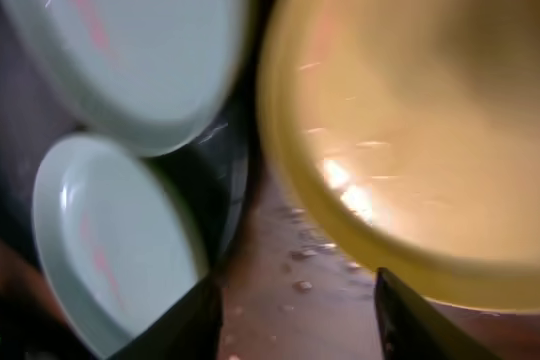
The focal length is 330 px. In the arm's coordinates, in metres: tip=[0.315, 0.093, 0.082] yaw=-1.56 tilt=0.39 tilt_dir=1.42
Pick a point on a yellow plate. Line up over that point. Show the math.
Yellow plate: at (442, 130)
Where the gripper would land: (354, 187)
Offset right in the picture ≈ 0.038 m
Offset up in the picture ≈ 0.035 m
Picture right, in the arm's axes = (cos(yaw), sin(yaw)) = (cos(-1.56), sin(-1.56)) = (0.011, -1.000)
Picture up, in the arm's axes = (-sin(yaw), cos(yaw)) = (1.000, 0.011)
Move = offset right × picture right + offset up × picture up = 0.038 × (0.011, -1.000) + 0.035 × (1.000, 0.011) = (0.035, -0.038) m
Target = tip + move = (0.315, 0.093) + (0.035, -0.038) = (0.350, 0.055) m
Length of the move = √(0.035² + (-0.038)²) = 0.052 m
Lined up already (within 0.02 m)? 0.052 ≥ 0.02, so no
